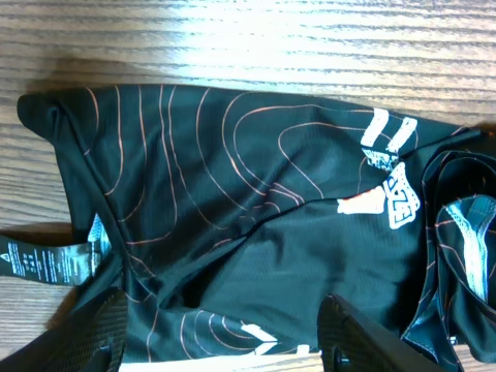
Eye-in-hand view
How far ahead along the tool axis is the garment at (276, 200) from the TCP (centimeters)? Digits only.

8.9

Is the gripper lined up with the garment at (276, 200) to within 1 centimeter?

Nope

